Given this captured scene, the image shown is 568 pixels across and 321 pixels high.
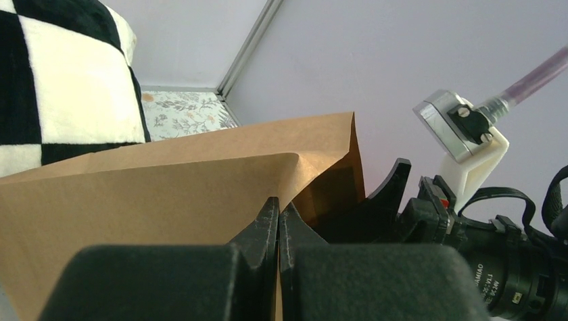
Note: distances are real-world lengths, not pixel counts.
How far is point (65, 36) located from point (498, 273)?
519 mm

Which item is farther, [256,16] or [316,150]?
[256,16]

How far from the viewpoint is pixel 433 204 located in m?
0.162

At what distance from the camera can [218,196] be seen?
163 mm

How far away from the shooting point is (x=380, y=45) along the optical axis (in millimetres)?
627

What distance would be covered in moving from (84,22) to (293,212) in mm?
472

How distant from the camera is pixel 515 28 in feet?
1.607

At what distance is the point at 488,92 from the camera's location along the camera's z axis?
52.5 centimetres

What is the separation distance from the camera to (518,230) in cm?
18.3

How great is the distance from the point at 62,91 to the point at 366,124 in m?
0.561

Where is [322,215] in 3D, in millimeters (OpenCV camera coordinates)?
(37, 53, 279)

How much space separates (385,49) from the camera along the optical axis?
0.622m

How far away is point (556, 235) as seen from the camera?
0.170m

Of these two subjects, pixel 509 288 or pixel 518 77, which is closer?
pixel 509 288

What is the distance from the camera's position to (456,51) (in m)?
0.545

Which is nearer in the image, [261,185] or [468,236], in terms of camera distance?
[261,185]

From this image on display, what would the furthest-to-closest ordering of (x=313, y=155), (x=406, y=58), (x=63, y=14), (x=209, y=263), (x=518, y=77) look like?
(x=406, y=58), (x=518, y=77), (x=63, y=14), (x=313, y=155), (x=209, y=263)

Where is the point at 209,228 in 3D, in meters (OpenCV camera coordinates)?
(-0.044, 0.041, 0.172)

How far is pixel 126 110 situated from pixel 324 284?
47.8 cm

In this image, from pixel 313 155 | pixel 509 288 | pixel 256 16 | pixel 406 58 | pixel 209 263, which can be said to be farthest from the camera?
pixel 256 16

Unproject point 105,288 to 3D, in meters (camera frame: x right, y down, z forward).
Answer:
(-0.019, 0.014, 0.031)

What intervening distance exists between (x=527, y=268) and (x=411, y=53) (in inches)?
20.62

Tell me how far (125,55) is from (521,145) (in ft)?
2.336
